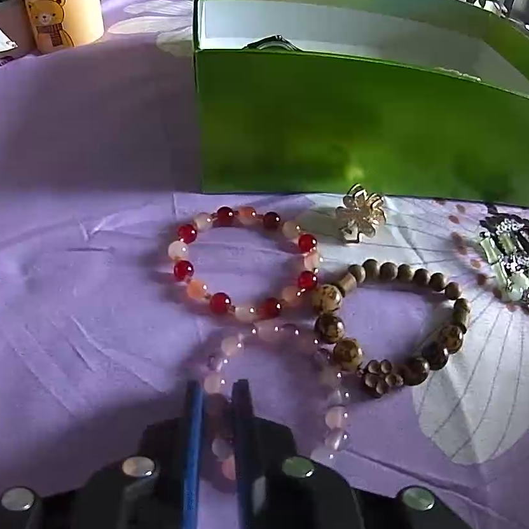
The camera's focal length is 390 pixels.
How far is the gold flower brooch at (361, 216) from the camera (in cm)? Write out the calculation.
Real span: about 2.0 cm
Endpoints: (342, 198), (376, 230)
Span in pixels = sqrt((376 - 342)^2 + (230 - 198)^2) = 47 px
Distance from the camera = focal length * real span / span in pixels = 390 * 2.0 / 47 = 16.6 cm
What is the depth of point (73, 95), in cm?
23.8
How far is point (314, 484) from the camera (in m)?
0.066
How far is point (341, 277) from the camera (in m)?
0.151
